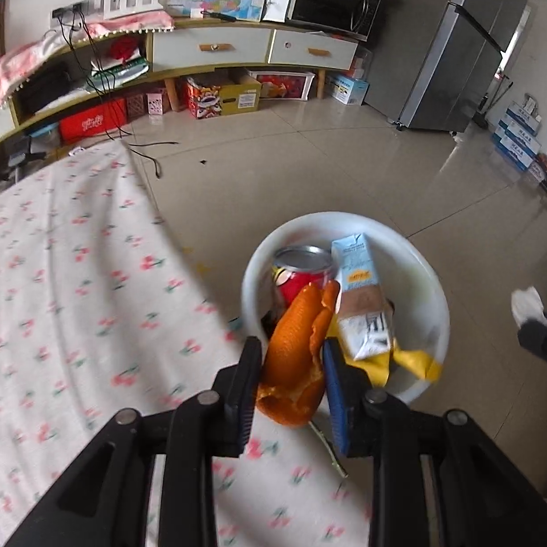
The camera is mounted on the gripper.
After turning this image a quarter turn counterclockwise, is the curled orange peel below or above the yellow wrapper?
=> Below.
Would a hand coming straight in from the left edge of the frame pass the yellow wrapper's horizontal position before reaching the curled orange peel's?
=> No.
